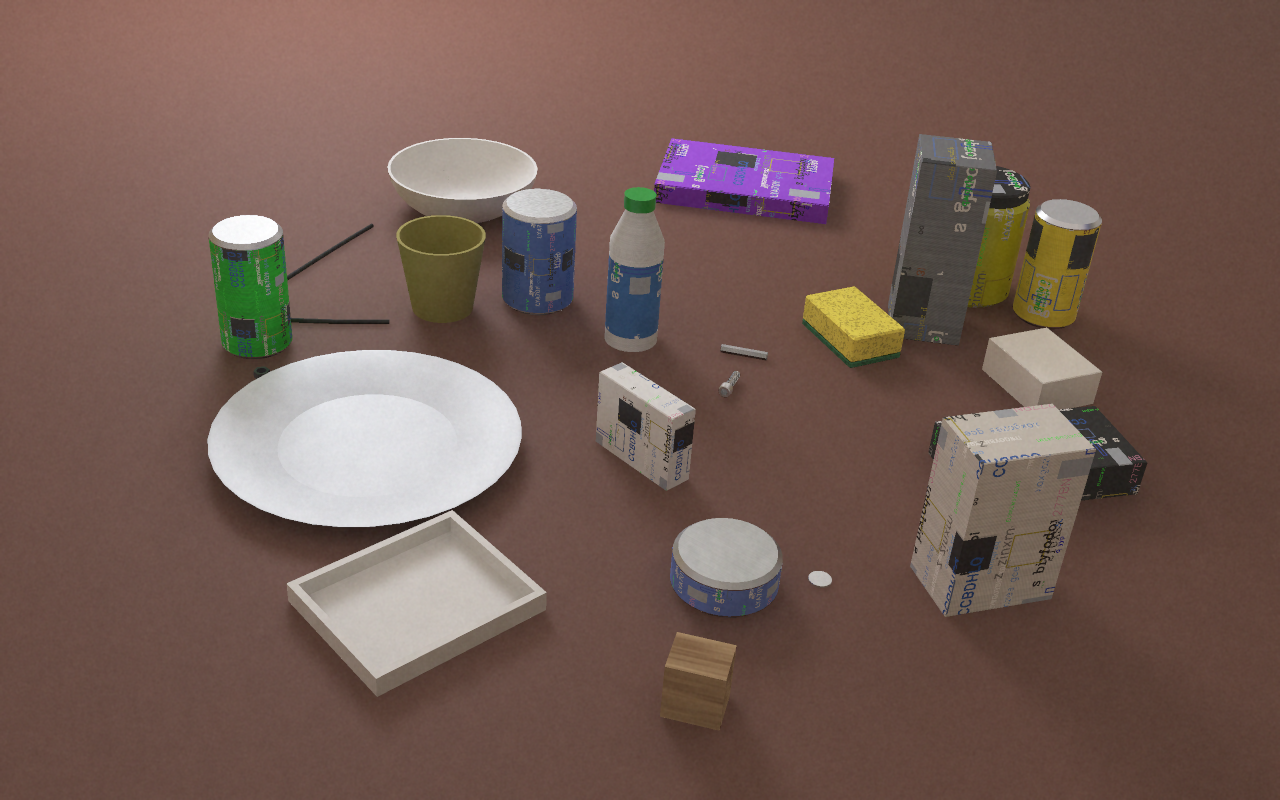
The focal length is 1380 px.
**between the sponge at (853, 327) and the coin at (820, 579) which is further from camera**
sponge

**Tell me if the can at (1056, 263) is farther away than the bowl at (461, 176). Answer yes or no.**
No

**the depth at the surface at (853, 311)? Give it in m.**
1.39

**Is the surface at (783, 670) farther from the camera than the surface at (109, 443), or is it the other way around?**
surface at (109, 443)

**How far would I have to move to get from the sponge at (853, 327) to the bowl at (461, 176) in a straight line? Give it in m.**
0.54

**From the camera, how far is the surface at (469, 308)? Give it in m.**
1.40

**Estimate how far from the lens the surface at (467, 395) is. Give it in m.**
1.26

